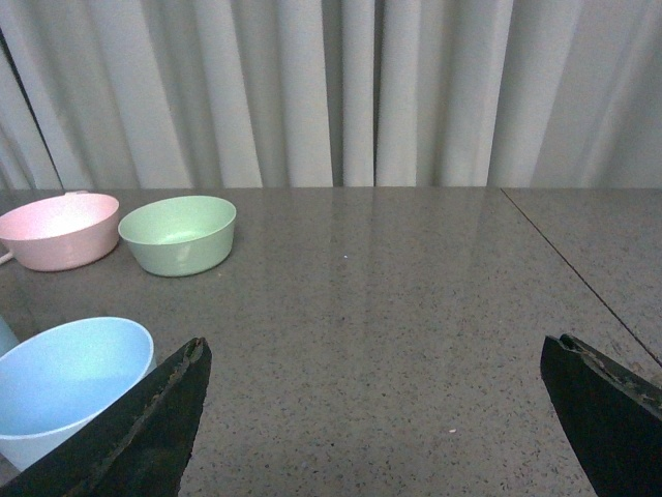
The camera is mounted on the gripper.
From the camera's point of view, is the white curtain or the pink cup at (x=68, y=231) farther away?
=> the white curtain
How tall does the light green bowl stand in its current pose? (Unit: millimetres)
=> about 46mm
